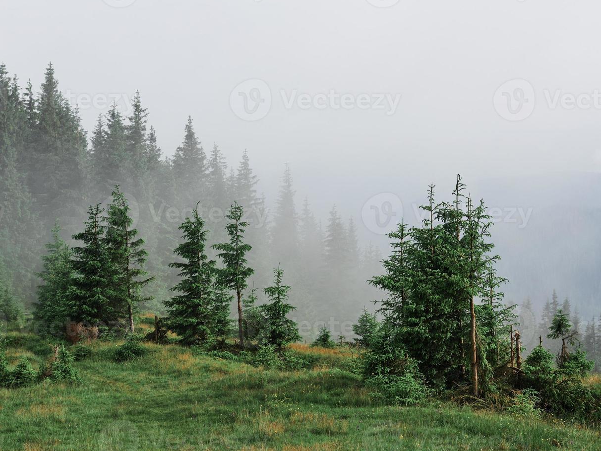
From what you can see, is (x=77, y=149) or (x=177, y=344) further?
(x=77, y=149)

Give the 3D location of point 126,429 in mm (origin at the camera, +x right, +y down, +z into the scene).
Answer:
(-5515, 6467, 12195)

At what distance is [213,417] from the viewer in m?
13.3

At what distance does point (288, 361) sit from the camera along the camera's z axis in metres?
22.3

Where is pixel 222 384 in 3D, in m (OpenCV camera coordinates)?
(-3.47, 7.05, 17.30)

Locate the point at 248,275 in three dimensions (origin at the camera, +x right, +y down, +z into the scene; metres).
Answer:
(-3.49, 3.34, 26.06)

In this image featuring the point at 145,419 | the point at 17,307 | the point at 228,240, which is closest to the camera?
the point at 145,419

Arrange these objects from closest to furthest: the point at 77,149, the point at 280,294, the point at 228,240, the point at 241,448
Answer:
the point at 241,448
the point at 280,294
the point at 77,149
the point at 228,240

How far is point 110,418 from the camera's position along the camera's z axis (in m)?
13.4

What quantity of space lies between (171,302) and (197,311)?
1.86 meters

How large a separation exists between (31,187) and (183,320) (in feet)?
161

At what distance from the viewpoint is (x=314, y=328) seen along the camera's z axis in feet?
244

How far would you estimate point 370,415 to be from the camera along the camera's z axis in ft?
41.3

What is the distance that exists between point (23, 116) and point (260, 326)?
55.4m

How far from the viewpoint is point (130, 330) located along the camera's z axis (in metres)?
27.0

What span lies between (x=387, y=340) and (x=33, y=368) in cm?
1756

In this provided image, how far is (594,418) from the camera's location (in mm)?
13357

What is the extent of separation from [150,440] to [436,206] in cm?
1296

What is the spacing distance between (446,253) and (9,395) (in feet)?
58.3

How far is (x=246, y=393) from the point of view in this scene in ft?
51.9

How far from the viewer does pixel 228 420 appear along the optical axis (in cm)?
1297

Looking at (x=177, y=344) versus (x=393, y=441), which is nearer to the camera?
(x=393, y=441)

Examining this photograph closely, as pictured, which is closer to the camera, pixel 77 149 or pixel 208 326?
pixel 208 326
